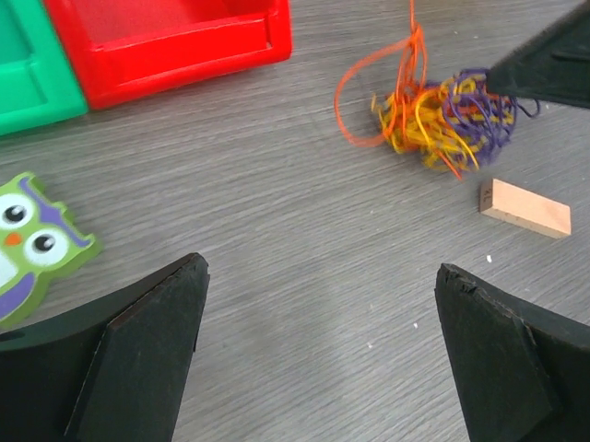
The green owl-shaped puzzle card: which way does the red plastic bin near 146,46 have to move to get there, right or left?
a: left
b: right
a

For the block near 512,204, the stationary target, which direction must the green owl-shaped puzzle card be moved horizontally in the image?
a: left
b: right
b

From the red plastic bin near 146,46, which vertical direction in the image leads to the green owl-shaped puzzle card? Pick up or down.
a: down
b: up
a

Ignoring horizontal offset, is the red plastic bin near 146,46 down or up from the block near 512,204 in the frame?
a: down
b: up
b

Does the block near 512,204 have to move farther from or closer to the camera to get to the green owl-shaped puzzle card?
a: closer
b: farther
a

